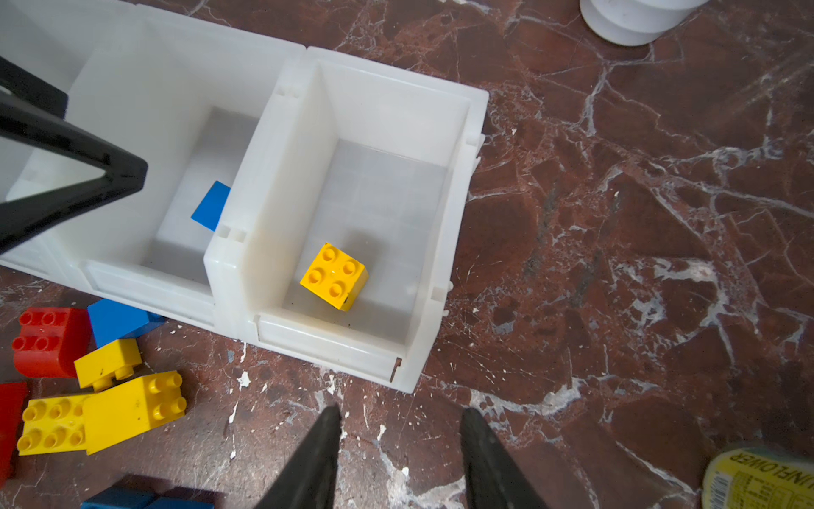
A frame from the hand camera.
Which piece, right or left, would the studs-up yellow brick located at (335, 278) land in if the picture were sliced top to bottom at a point between the studs-up yellow brick located at (335, 278) and the blue brick located at (207, 213)? Right
If the blue brick located at (207, 213) tows the studs-up yellow brick located at (335, 278) behind it, which way is the pair heading in the image, left or right? Left
